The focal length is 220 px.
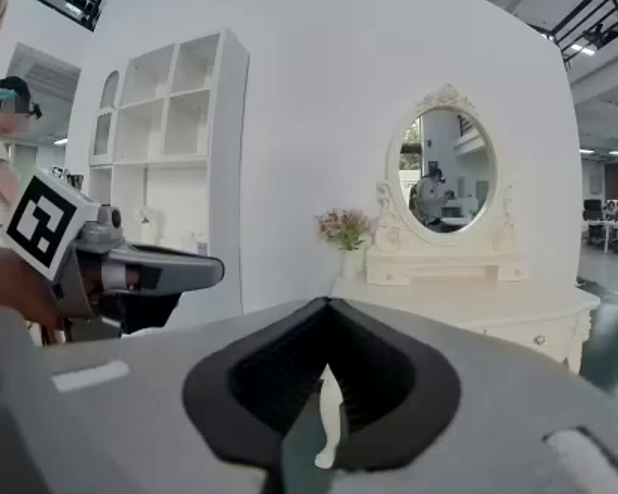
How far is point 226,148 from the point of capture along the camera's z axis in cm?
88.6

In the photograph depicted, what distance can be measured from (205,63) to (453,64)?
1.255m

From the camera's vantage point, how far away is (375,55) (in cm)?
73.6

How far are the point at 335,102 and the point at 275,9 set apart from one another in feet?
2.060

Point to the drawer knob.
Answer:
(538, 339)

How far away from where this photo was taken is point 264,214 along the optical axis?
1050mm

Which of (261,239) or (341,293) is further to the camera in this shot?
(261,239)

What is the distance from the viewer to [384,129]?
83.0 cm

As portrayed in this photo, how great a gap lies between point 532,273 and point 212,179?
150.2 centimetres

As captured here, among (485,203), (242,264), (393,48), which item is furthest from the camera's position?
(242,264)

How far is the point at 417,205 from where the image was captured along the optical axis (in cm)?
91.6

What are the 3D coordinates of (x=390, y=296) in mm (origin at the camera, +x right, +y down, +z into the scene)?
(286, 183, 791)

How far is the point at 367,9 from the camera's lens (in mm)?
665

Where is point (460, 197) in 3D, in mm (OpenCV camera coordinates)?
(684, -198, 875)

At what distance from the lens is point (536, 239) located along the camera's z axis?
0.829 metres

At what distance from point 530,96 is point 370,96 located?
2.720 ft

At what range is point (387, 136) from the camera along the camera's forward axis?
83.7cm

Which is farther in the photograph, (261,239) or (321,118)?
(261,239)
